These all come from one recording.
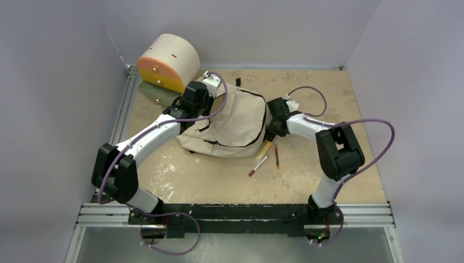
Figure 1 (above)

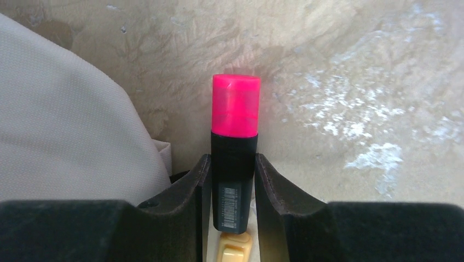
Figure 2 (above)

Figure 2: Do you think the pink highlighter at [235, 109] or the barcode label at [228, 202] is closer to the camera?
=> The pink highlighter.
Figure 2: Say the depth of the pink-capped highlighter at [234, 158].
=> 13.7 centimeters.
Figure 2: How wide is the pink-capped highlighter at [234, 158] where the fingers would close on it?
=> 2.6 centimeters.
